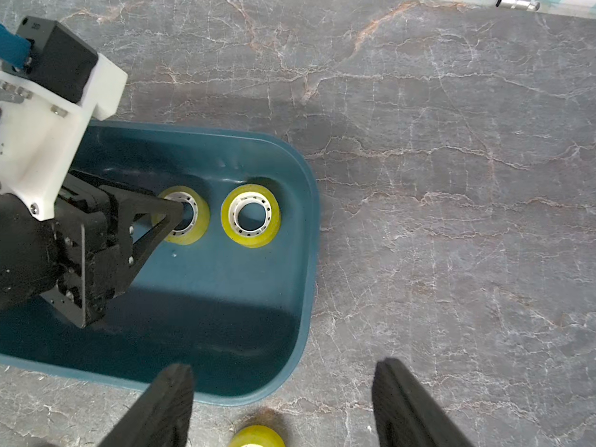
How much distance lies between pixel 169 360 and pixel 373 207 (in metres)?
0.202

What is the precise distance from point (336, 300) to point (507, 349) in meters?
0.131

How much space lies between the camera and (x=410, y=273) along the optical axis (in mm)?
267

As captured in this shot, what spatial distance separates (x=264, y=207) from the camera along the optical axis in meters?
0.267

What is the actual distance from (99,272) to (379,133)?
0.240 meters

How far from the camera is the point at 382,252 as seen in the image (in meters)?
0.271

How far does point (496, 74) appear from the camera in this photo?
29.5 cm

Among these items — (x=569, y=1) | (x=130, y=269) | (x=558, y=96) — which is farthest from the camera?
(x=569, y=1)

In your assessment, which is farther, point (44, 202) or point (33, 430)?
point (33, 430)

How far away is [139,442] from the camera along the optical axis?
6.5 cm

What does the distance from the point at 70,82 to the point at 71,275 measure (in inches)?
3.85

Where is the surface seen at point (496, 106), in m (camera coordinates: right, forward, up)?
(0.177, 0.290, 0.098)

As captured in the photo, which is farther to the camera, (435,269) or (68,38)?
(435,269)

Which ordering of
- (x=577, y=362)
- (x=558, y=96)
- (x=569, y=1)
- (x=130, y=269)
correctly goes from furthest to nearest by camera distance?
(x=569, y=1) → (x=558, y=96) → (x=577, y=362) → (x=130, y=269)

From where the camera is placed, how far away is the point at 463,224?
0.893 ft

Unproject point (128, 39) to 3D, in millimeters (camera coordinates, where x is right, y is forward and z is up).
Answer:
(-182, 323, 184)

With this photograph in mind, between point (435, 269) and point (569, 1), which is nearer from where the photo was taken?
point (435, 269)

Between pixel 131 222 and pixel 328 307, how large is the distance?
160 millimetres

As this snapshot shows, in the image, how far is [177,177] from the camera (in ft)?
0.935

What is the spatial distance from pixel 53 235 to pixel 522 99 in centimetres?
37.3

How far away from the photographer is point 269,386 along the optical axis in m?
0.195

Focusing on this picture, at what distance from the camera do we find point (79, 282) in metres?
0.172

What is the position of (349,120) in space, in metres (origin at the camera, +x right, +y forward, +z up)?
(0.047, 0.294, 0.090)
